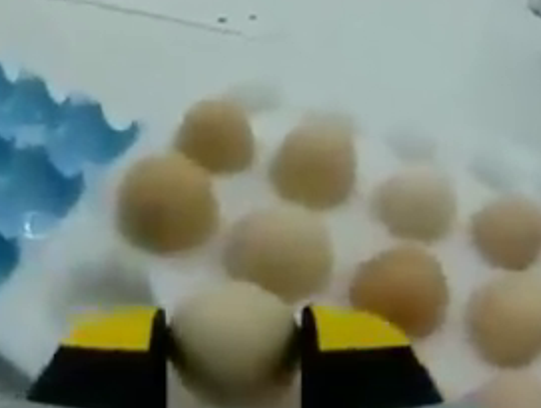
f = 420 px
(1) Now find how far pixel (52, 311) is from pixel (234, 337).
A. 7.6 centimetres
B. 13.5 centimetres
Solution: A. 7.6 centimetres
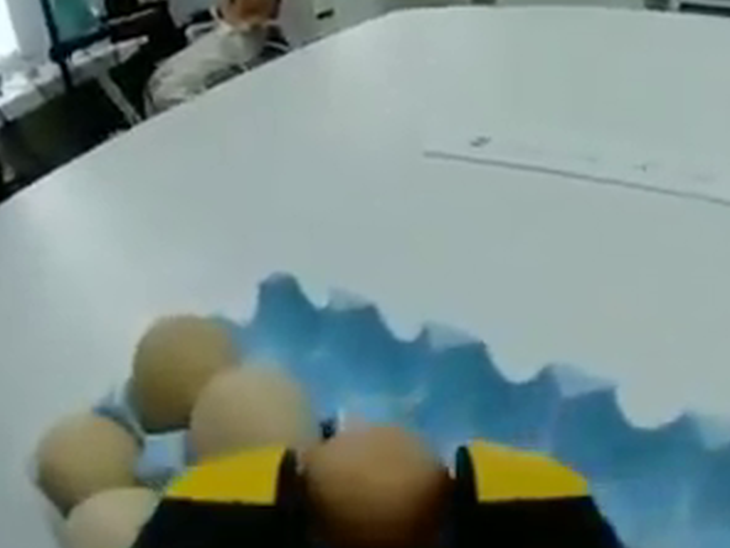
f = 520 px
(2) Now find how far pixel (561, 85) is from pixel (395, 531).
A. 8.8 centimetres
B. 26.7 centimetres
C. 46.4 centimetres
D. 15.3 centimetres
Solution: C. 46.4 centimetres
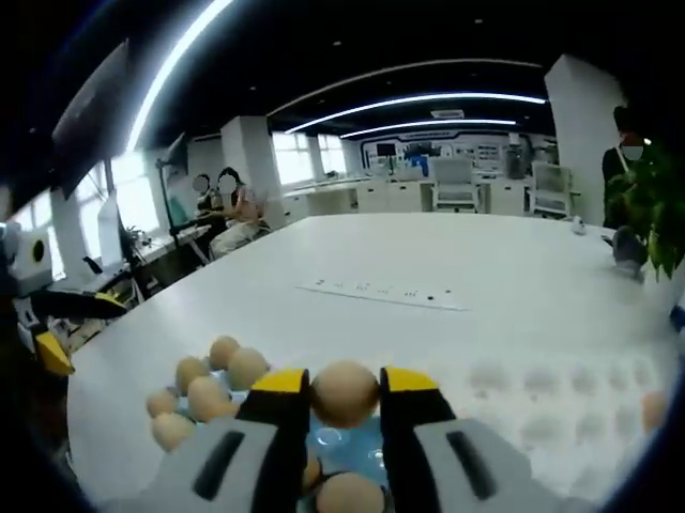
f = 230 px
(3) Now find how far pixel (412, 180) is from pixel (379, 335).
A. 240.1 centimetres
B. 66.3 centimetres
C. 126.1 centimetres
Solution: A. 240.1 centimetres
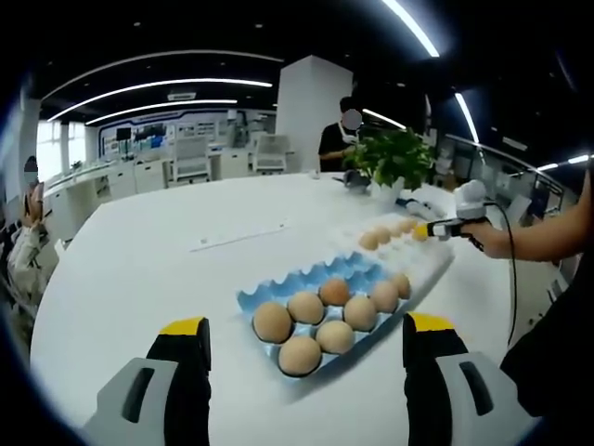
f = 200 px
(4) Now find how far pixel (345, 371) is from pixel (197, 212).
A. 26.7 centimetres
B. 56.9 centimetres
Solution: B. 56.9 centimetres
